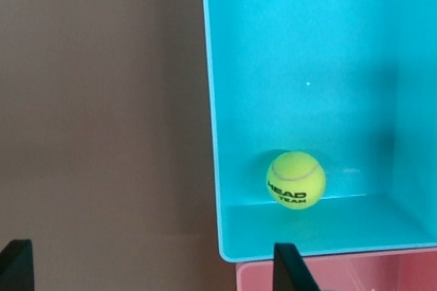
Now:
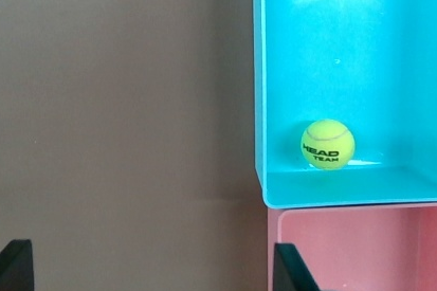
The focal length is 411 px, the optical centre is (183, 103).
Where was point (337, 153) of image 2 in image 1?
[304, 195]
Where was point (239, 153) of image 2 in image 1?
[200, 188]
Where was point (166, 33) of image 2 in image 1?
[109, 60]
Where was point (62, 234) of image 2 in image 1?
hidden
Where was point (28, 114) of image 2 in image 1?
out of view
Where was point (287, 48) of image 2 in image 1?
[249, 70]
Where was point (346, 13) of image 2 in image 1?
[317, 28]
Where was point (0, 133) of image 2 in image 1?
out of view
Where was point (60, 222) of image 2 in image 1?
hidden
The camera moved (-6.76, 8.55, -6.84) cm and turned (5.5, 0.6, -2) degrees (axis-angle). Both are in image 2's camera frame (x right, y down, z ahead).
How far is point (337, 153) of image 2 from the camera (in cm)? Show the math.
In image 1: (304, 195)
Lens distortion: small
With the camera's turn undone = (304, 195) rotated by (-5.5, -0.6, 2) degrees = (298, 241)
Disparity in y = 241 - 153 = 88 px
Pixels from centre = 241 - 103 = 138 px
Depth = (focal length * move down - pixels from centre * move ahead) / disparity = (411 * 8.55 - 138 * (-6.84)) / 88 = (3514.05 - (-943.92)) / 88 = 4457.97 / 88 = 50.7 cm
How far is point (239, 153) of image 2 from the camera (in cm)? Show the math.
In image 1: (200, 188)
Lens distortion: small
With the camera's turn undone = (200, 188) rotated by (-5.5, -0.6, 2) degrees = (192, 231)
Disparity in y = 231 - 153 = 78 px
Pixels from centre = 231 - 103 = 128 px
Depth = (focal length * move down - pixels from centre * move ahead) / disparity = (411 * 8.55 - 128 * (-6.84)) / 78 = (3514.05 - (-875.52)) / 78 = 4389.57 / 78 = 56.3 cm
